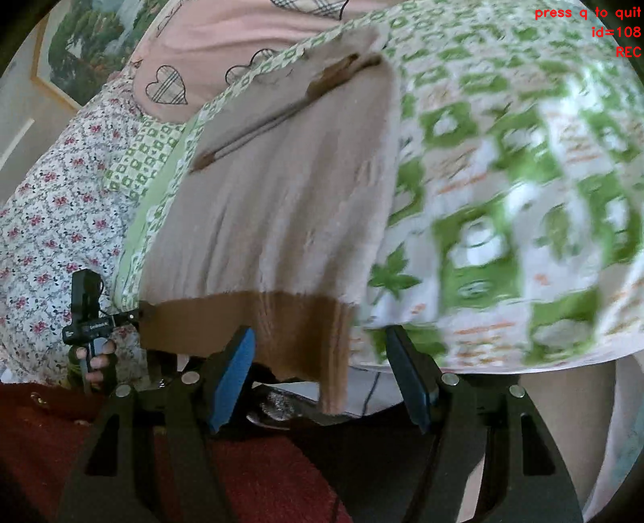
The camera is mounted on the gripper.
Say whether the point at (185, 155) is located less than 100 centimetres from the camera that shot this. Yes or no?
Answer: yes
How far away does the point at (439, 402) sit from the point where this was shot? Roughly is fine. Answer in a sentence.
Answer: The camera is 7 centimetres from the point at (439, 402).
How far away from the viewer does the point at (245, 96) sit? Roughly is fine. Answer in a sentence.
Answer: Its depth is about 46 centimetres.
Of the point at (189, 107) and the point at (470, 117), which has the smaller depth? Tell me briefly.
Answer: Going with the point at (470, 117).
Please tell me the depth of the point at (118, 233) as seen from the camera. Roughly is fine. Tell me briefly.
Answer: About 63 centimetres from the camera.
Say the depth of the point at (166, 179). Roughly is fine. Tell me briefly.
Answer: About 63 centimetres from the camera.
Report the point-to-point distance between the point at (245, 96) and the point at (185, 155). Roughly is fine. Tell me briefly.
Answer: Best guess: 26 centimetres.
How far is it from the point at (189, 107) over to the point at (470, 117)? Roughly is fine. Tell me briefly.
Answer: Just about 95 centimetres.
